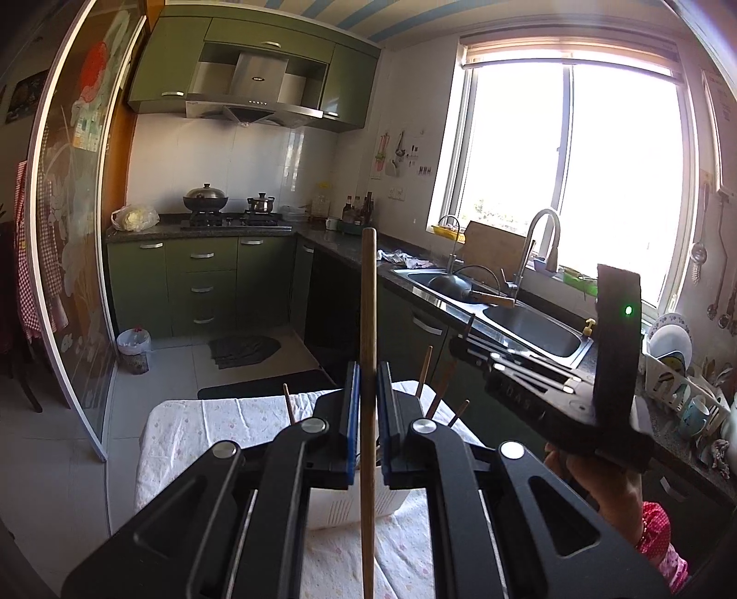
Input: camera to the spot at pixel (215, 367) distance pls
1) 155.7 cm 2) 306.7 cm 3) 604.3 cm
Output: 1
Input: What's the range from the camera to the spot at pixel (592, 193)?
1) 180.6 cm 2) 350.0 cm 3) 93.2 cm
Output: 3
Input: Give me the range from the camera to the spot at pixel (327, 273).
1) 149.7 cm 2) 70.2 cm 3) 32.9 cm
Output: 1
